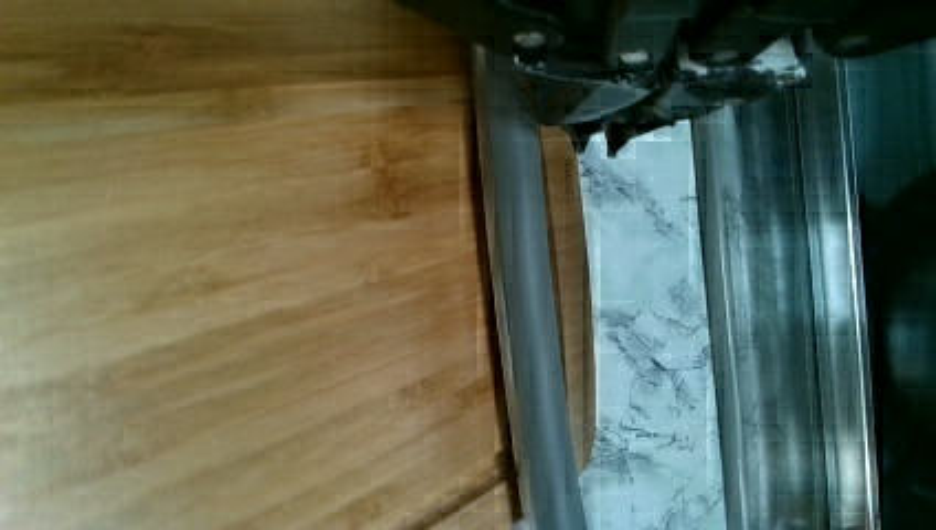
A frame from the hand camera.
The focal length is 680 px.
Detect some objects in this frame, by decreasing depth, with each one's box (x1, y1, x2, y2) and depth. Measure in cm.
- gray bar: [472, 46, 585, 530]; 19.0 cm
- bamboo cutting board: [0, 0, 512, 530]; 15.3 cm

